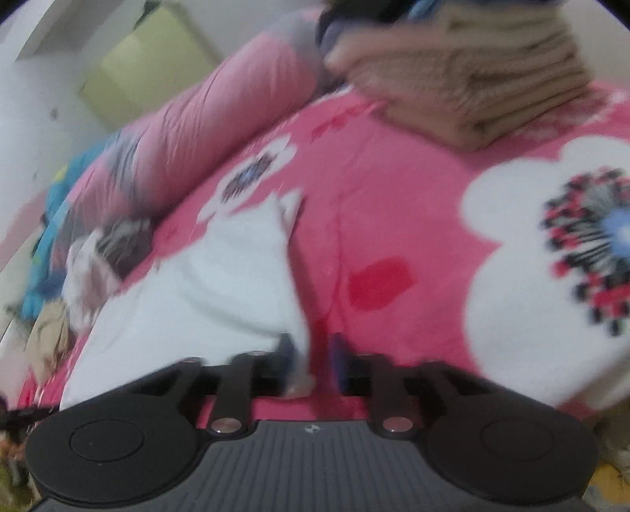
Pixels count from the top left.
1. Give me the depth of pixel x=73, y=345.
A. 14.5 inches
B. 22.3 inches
B.
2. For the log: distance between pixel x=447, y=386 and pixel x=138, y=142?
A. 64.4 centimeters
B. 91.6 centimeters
B.
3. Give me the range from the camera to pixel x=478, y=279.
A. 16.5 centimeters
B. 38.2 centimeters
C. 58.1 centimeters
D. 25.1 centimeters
A.
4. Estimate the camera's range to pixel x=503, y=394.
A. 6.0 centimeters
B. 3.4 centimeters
A.
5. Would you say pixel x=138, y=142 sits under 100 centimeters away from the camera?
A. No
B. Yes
B.
